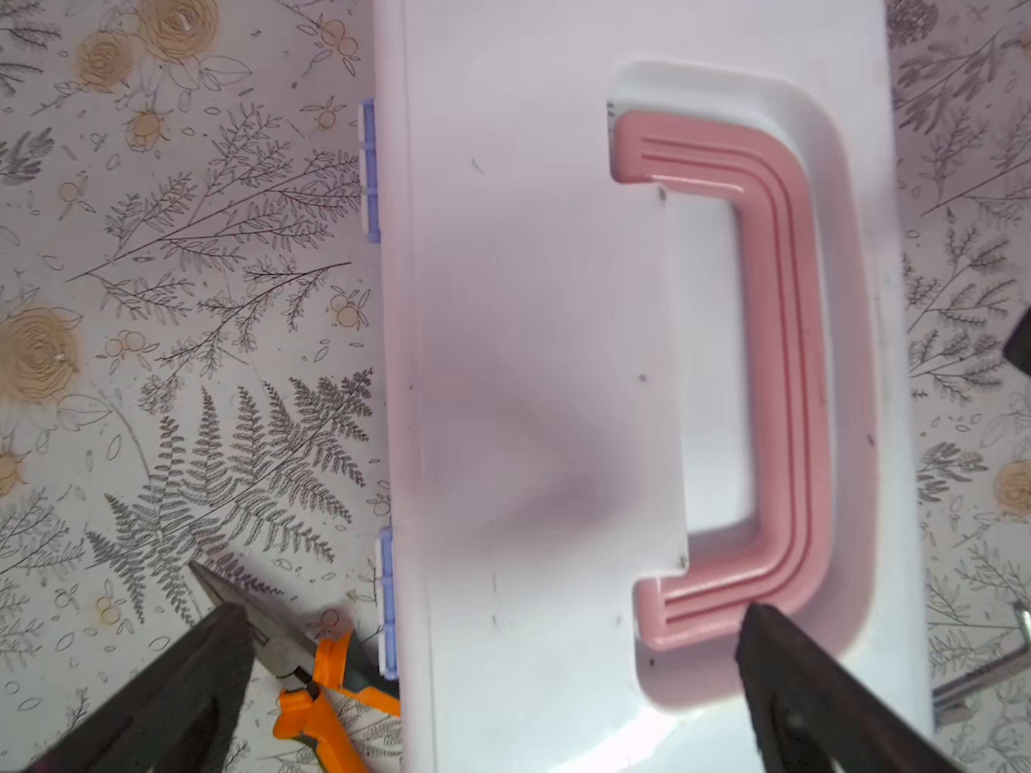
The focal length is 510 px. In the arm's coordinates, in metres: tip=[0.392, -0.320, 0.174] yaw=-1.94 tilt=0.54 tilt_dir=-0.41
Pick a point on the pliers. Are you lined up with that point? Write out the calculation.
Pliers: at (331, 664)
Where the gripper would land: (491, 573)
Offset right in the picture ~ -0.071 m
Offset up in the picture ~ -0.079 m
Picture right, in the arm's axes = (cos(yaw), sin(yaw)) = (cos(-1.94), sin(-1.94)) = (-0.361, -0.933)
Picture up, in the arm's axes = (-sin(yaw), cos(yaw)) = (0.933, -0.361)
Move = offset right * picture right + offset up * picture up = -0.071 * (-0.361, -0.933) + (-0.079) * (0.933, -0.361) = (-0.048, 0.095) m
New position = tip + move = (0.392, -0.320) + (-0.048, 0.095) = (0.344, -0.225) m
Distance to move = sqrt((-0.048)**2 + 0.095**2) = 0.106 m
Lined up (within 0.02 m)? 0.106 >= 0.02, so no
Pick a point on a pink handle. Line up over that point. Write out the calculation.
Pink handle: at (694, 155)
Where the gripper would land: (491, 573)
Offset right in the picture ~ 0.053 m
Offset up in the picture ~ 0.098 m
Picture right, in the arm's axes = (cos(yaw), sin(yaw)) = (cos(-1.94), sin(-1.94)) = (-0.361, -0.933)
Picture up, in the arm's axes = (-sin(yaw), cos(yaw)) = (0.933, -0.361)
Move = offset right * picture right + offset up * picture up = 0.053 * (-0.361, -0.933) + 0.098 * (0.933, -0.361) = (0.072, -0.085) m
New position = tip + move = (0.392, -0.320) + (0.072, -0.085) = (0.464, -0.405) m
Distance to move = sqrt(0.072**2 + (-0.085)**2) = 0.111 m
Lined up already (within 0.02 m)? 0.111 >= 0.02, so no
